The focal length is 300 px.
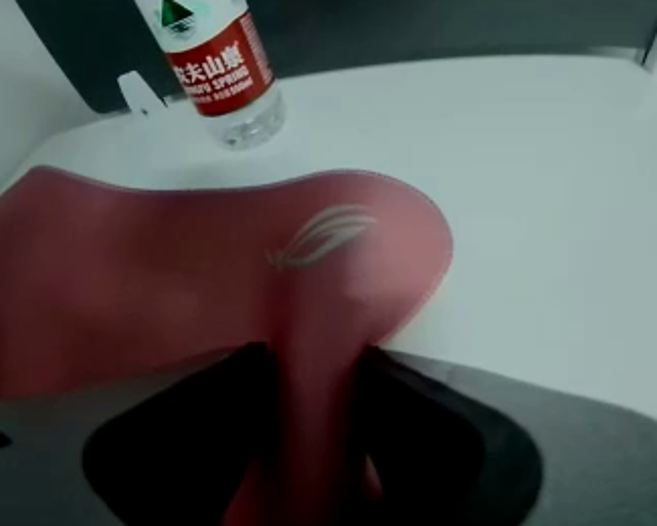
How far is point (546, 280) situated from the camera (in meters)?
0.120

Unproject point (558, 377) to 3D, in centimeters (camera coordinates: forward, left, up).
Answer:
(10.3, -8.8, -4.8)

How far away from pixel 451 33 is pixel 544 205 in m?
0.156

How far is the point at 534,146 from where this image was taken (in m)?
0.149

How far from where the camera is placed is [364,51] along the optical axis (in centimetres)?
21.5

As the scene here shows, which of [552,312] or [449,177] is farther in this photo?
[449,177]

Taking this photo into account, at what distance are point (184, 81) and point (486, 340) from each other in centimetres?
21.3

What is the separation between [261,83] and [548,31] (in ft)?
0.735

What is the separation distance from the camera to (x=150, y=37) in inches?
8.31

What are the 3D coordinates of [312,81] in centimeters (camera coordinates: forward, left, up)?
(23.2, 1.3, 15.6)

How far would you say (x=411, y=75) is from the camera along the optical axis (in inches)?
7.98

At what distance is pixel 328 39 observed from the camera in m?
0.209

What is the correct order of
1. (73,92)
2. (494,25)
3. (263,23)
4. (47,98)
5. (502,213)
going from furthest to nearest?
(73,92) > (47,98) > (263,23) > (494,25) > (502,213)

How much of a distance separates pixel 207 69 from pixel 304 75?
0.404 ft

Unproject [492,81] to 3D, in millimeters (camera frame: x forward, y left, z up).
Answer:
(179, -120, 124)

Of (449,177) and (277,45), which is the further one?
(277,45)

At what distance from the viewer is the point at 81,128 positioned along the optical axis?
1.138ft

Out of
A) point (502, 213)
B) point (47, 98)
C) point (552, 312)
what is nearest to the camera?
point (552, 312)

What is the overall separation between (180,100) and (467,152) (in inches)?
11.78

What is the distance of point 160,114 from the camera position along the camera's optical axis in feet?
0.927

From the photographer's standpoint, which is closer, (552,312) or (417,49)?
(552,312)

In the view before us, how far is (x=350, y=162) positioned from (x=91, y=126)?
407mm

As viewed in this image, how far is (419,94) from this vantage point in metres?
0.191
